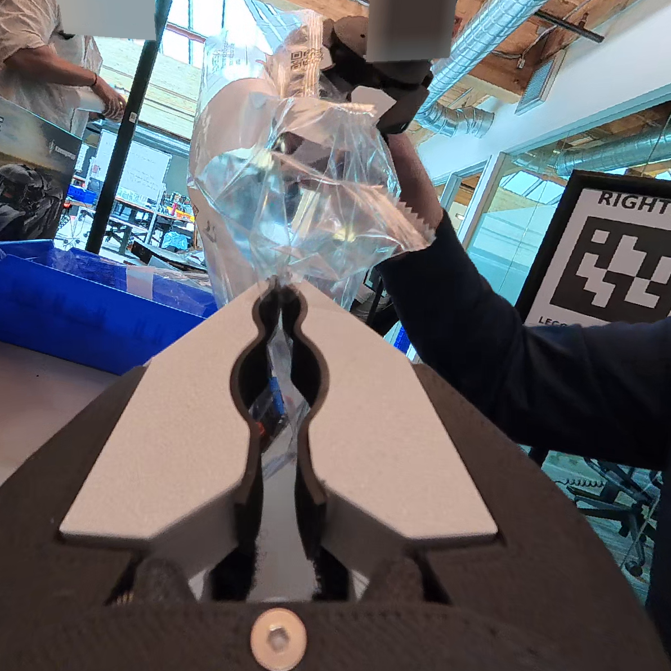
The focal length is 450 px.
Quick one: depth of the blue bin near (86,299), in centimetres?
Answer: 47.7 cm
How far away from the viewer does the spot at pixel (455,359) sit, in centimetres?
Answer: 46.6 cm
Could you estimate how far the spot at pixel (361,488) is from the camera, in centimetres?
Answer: 7.1 cm
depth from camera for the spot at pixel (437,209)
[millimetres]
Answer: 381 mm
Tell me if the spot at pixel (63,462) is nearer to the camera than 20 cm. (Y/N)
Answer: Y
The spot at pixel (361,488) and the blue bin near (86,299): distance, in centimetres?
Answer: 50.0 cm
